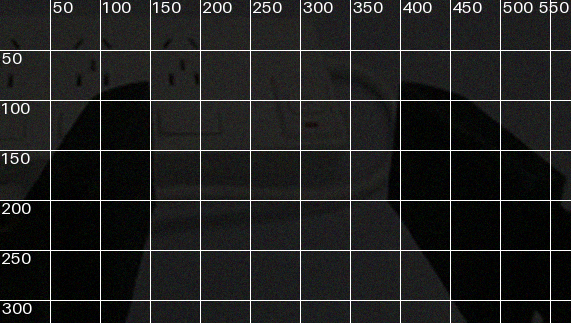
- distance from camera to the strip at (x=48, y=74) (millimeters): 257
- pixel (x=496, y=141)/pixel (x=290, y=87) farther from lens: pixel (x=290, y=87)
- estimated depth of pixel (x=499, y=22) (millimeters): 386
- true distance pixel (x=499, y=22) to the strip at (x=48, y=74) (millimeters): 290
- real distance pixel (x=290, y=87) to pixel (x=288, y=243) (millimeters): 77
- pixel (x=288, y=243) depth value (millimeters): 268
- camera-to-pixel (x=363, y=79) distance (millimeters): 324
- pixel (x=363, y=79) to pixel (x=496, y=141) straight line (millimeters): 241
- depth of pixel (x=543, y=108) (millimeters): 351
